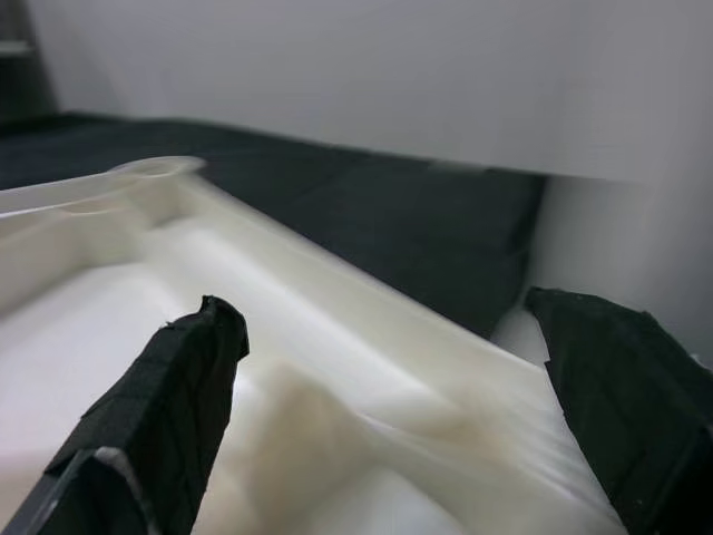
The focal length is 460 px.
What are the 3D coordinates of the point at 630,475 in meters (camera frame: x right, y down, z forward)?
(0.041, 0.033, 0.071)

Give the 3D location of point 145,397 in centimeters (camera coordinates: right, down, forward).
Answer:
(-3.1, 1.8, 6.3)

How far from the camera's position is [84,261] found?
0.827ft

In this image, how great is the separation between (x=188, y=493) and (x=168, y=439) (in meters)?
0.013

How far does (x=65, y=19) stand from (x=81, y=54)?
6.3 cm

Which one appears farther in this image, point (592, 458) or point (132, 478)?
point (592, 458)

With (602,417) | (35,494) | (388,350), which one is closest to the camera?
(35,494)

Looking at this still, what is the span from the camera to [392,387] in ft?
0.547

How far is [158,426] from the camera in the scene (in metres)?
0.063

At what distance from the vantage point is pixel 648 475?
67 millimetres

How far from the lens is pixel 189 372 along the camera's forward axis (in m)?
0.073

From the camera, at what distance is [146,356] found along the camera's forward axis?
72 mm

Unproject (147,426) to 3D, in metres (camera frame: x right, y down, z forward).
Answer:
(-0.029, 0.021, 0.061)

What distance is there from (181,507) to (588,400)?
70 mm

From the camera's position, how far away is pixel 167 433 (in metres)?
0.065

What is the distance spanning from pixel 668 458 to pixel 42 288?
26.5 cm

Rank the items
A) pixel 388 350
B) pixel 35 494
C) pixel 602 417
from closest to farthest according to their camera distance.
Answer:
1. pixel 35 494
2. pixel 602 417
3. pixel 388 350

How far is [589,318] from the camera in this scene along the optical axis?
0.271 ft

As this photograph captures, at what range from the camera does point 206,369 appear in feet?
0.262

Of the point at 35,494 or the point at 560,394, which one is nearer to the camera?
the point at 35,494

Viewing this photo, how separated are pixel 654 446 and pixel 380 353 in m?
0.126

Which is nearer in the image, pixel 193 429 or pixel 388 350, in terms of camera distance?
pixel 193 429
